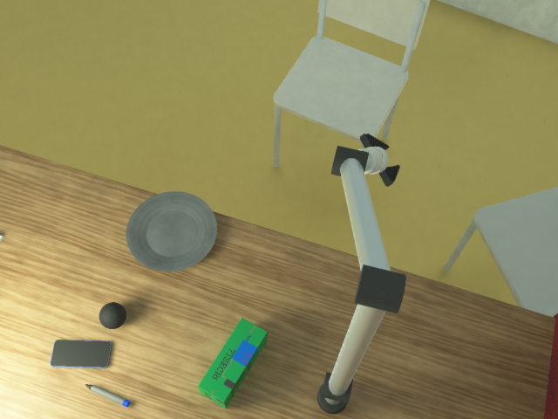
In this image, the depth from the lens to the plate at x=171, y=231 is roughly 1.70 m.
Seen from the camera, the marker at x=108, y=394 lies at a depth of 1.47 m.
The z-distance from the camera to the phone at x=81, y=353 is 1.52 m.
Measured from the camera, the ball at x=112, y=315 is 1.52 m away.
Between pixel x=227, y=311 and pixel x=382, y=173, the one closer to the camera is pixel x=382, y=173.
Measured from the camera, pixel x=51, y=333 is 1.56 m away.
